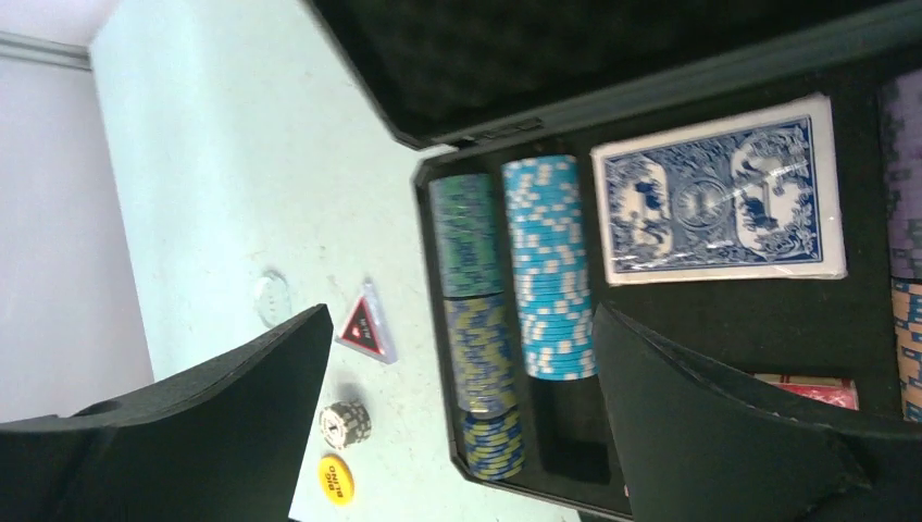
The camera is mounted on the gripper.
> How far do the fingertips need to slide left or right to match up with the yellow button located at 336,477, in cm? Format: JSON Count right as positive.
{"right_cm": -12.9}
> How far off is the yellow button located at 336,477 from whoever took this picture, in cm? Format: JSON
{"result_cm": 47.3}
